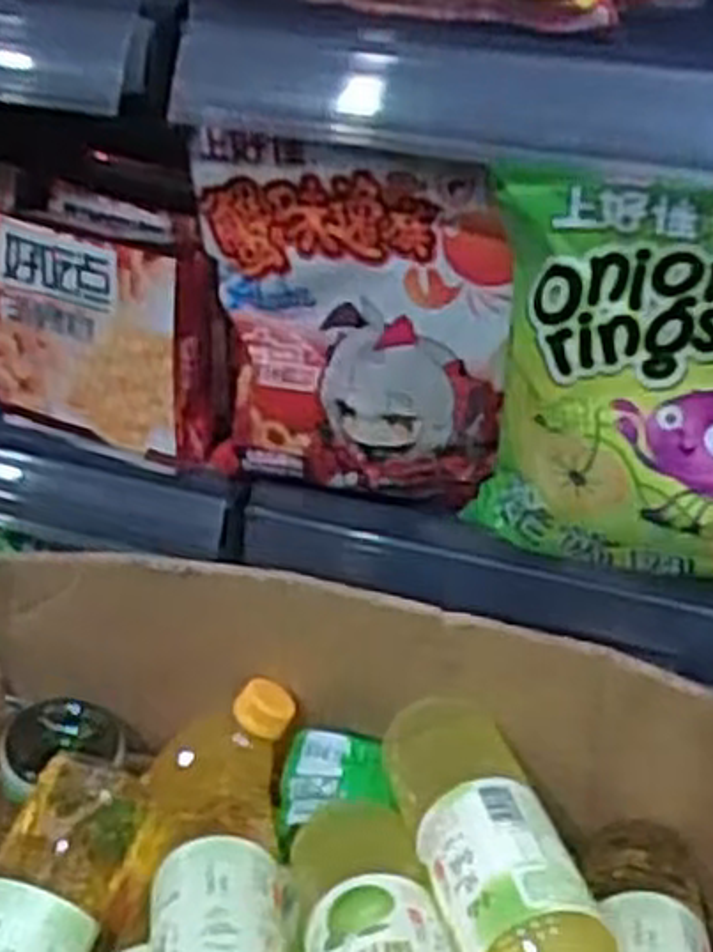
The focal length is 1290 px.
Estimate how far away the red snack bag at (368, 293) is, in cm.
58.9
